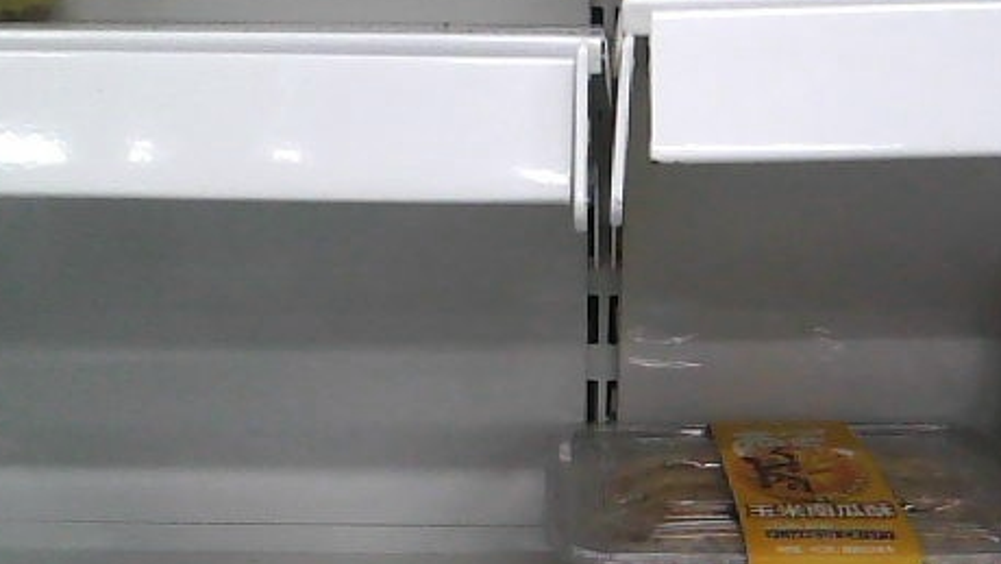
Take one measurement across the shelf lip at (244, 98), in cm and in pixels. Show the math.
Real size ≈ 3.2 cm
Opposite edges: (243, 198), (245, 30)
Size in pixels = √((245 - 243)² + (198 - 30)²) = 168 px
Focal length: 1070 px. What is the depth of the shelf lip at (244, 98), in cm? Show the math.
Depth = focal length · real size / size in pixels = 1070 · 3.2 / 168 = 20.4 cm
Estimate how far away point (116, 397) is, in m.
0.605
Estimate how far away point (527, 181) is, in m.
0.211
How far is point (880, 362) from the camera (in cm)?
59.3
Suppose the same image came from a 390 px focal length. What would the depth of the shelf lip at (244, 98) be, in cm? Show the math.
Depth = focal length · real size / size in pixels = 390 · 3.2 / 168 = 7.4 cm
